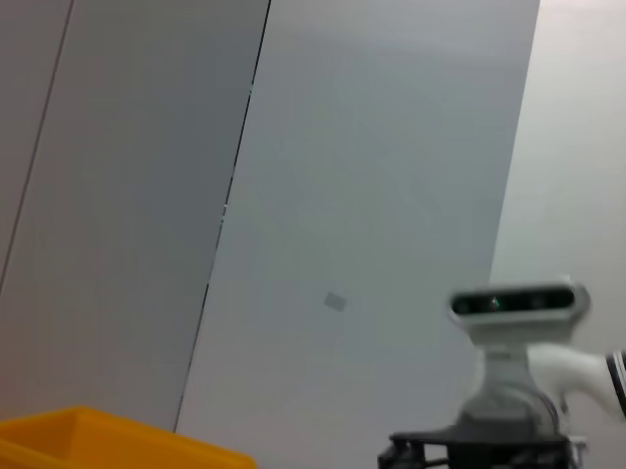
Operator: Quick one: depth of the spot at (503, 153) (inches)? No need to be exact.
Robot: 34 inches
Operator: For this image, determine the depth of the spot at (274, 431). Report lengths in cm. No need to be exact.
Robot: 87 centimetres
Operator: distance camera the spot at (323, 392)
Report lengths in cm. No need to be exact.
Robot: 87 centimetres
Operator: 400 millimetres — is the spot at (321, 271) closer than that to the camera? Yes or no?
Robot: no
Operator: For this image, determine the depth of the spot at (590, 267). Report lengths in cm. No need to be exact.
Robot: 250 centimetres
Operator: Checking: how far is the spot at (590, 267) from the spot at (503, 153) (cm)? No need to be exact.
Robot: 187 centimetres
